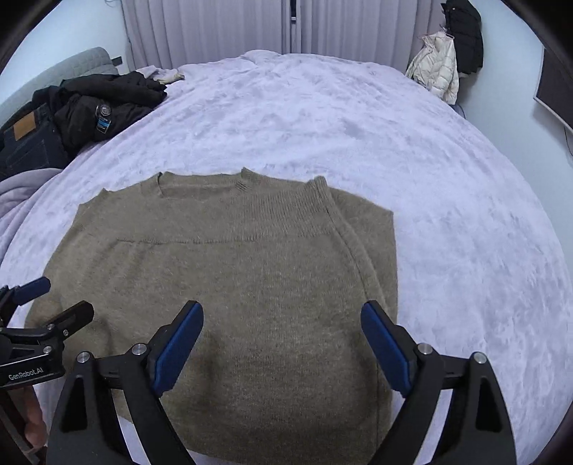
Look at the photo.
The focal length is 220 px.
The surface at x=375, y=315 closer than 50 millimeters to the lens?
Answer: no
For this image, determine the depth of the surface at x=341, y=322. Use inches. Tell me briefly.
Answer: The estimated depth of the surface at x=341, y=322 from the camera is 6.3 inches.
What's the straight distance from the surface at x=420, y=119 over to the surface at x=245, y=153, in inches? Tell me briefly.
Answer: The surface at x=420, y=119 and the surface at x=245, y=153 sit about 17.0 inches from each other.
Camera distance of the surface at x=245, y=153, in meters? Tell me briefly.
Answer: The distance between the lens and the surface at x=245, y=153 is 0.306 meters.
